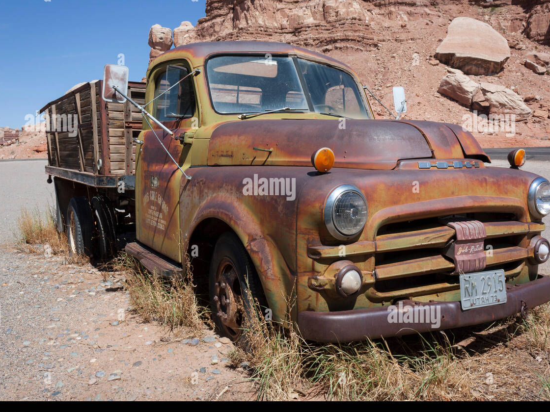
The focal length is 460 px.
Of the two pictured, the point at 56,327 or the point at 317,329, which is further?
the point at 56,327

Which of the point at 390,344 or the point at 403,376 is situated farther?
the point at 390,344

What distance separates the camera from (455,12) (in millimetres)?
44599

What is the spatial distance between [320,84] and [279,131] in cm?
106

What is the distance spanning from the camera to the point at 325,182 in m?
2.49

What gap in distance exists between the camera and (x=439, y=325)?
8.50 ft

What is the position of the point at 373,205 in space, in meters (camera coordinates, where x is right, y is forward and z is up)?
(0.54, 2.51, 0.00)

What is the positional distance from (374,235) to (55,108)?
6.17 meters

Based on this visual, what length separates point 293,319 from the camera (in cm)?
261

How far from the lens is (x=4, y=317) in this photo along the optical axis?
13.5ft

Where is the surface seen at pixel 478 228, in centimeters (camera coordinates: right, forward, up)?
(120, 274, -13)

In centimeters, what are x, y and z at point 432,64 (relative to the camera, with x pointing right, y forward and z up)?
(1263, 3712, 1134)

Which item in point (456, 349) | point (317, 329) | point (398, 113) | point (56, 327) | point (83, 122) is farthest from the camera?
point (83, 122)

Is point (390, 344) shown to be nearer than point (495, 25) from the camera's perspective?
Yes

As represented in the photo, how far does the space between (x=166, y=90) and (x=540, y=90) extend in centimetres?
3935

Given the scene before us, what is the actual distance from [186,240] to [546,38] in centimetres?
4732

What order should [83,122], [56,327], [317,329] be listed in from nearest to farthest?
[317,329]
[56,327]
[83,122]

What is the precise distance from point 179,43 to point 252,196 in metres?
57.1

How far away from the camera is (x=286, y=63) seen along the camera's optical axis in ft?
12.8

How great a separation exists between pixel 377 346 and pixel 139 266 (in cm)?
310

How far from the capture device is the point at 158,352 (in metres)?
3.34

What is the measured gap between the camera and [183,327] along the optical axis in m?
3.68

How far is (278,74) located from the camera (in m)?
3.82
